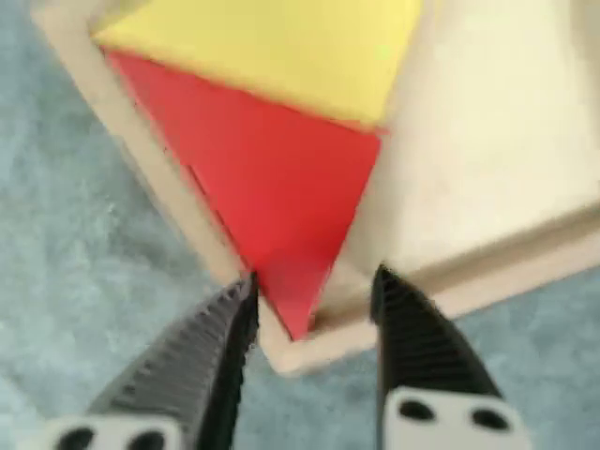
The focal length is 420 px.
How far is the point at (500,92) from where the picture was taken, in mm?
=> 104 millimetres
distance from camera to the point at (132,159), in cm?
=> 10.8 centimetres
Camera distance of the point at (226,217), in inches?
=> 4.5 inches
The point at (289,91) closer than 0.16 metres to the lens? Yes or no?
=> yes
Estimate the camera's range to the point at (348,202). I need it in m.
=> 0.112 metres
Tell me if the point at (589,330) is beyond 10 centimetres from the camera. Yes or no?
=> yes
